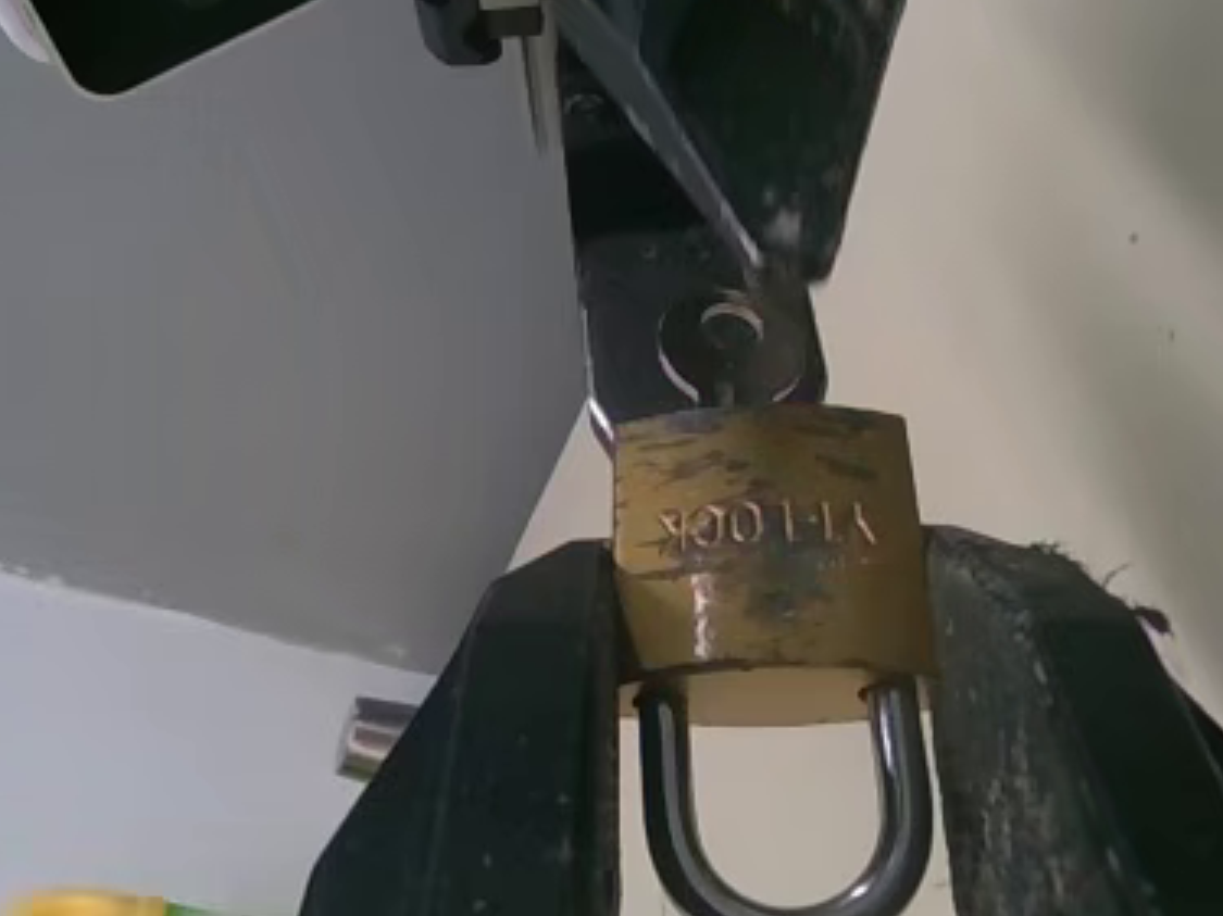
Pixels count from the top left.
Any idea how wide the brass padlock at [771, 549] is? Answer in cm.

Something like 2.2 cm.

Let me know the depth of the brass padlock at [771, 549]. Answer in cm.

It's about 9.1 cm away.

